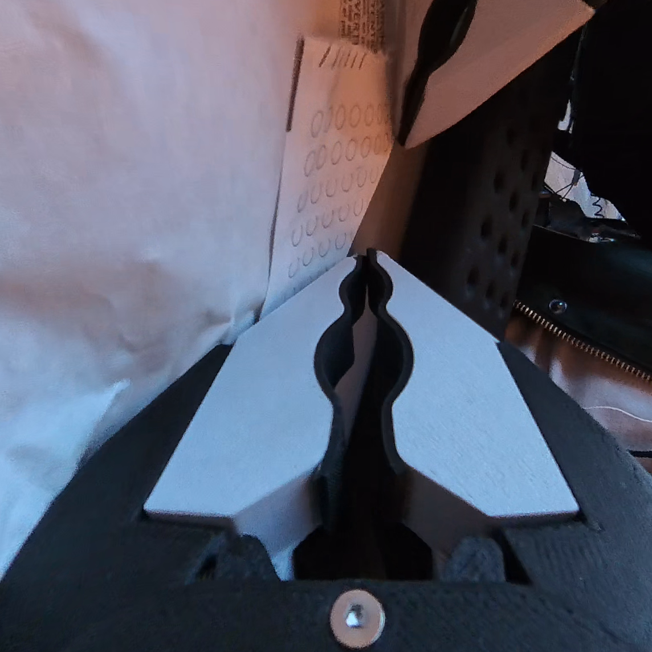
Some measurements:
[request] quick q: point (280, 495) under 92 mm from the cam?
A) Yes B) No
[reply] A)
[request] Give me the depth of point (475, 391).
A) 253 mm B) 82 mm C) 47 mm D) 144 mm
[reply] B)
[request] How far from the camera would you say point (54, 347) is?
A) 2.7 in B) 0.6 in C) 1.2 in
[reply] A)
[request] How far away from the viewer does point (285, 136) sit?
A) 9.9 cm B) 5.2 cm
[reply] A)
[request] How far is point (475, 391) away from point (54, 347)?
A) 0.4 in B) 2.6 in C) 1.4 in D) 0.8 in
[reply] B)
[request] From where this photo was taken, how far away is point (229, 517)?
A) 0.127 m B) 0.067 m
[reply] B)
